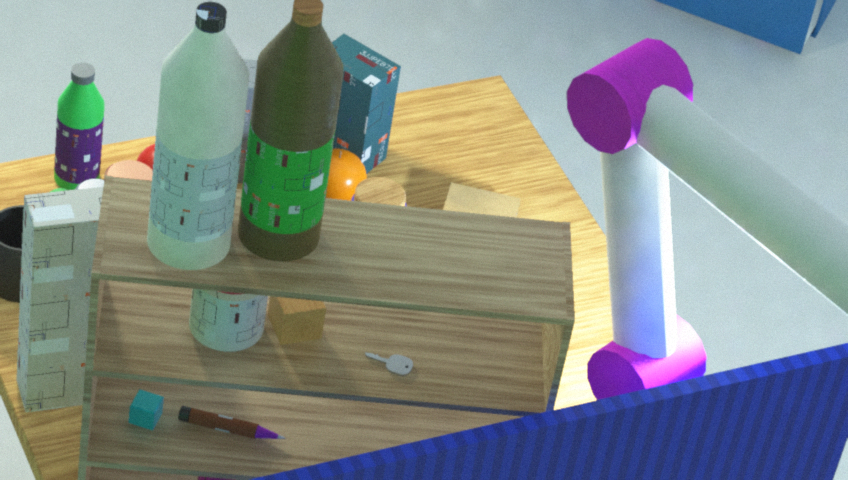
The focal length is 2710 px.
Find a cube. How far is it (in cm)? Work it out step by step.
Position in the image: (146, 409)
Opposite edges: (140, 426), (151, 393)
Size in the image = sqrt((151 - 140)^2 + (426 - 393)^2) = 35 px
Physical size ≈ 3.9 cm
Distance = focal length * physical size / size in the image = 2710 * 3.9 / 35 = 302.0 cm
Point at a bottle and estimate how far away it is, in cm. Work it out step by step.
Position in the image: (79, 129)
Opposite edges: (56, 124), (102, 127)
Size in the image = sqrt((102 - 56)^2 + (127 - 124)^2) = 46 px
Physical size ≈ 5.9 cm
Distance = focal length * physical size / size in the image = 2710 * 5.9 / 46 = 347.6 cm
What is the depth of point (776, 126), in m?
4.984
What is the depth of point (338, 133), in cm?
361.7
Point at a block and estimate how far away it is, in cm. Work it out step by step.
Position in the image: (296, 319)
Opposite edges: (269, 319), (323, 325)
Size in the image = sqrt((323 - 269)^2 + (325 - 319)^2) = 54 px
Physical size ≈ 6.1 cm
Distance = focal length * physical size / size in the image = 2710 * 6.1 / 54 = 306.1 cm
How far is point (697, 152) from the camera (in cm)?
291.7
